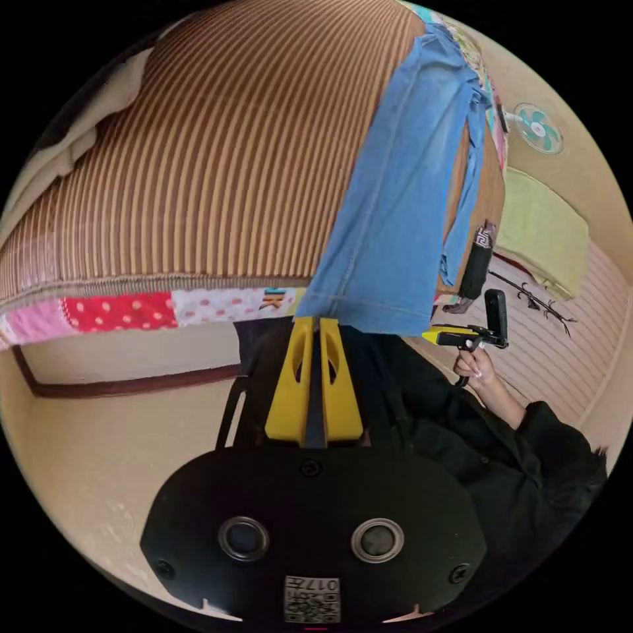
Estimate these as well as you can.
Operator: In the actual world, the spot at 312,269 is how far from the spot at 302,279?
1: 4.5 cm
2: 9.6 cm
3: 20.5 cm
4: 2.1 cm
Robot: 4
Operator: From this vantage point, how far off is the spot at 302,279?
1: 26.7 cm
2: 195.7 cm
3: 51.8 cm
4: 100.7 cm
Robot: 1
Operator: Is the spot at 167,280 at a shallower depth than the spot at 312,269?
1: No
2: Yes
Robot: 2
